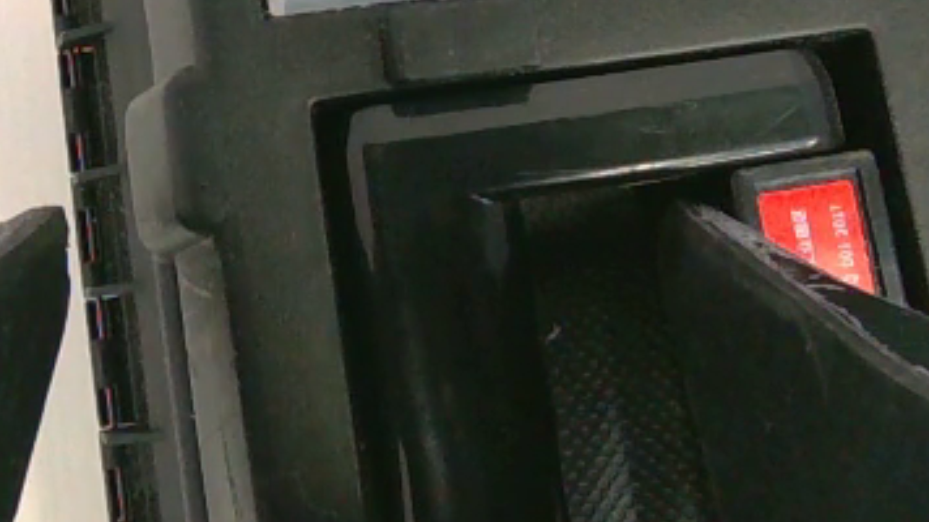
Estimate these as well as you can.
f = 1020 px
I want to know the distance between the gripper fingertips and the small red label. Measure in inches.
Distance from the claw tips to the small red label is estimated at 2.4 inches.
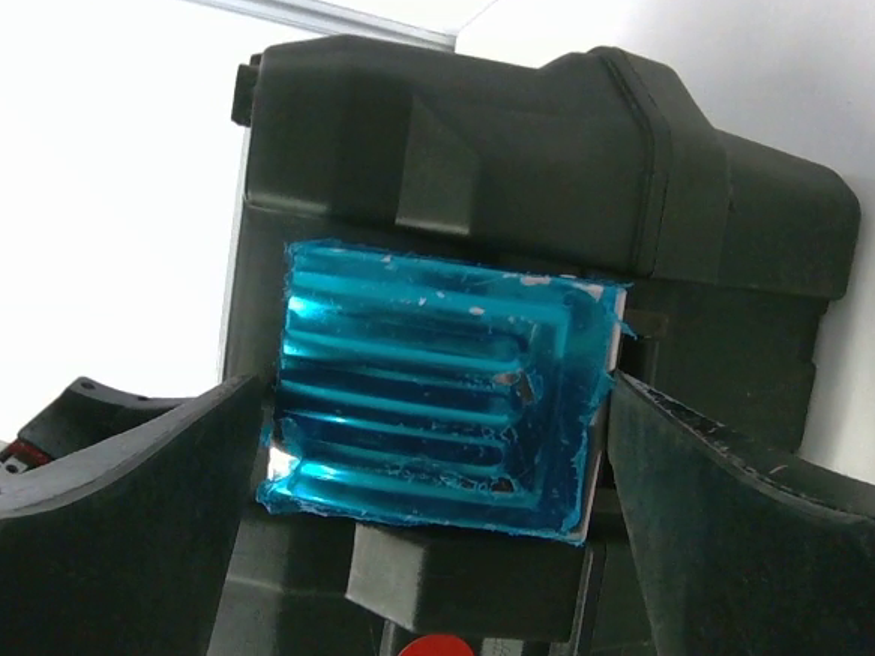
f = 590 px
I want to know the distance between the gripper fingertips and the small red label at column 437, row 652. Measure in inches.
Distance from the claw tips to the small red label at column 437, row 652 is estimated at 3.3 inches.
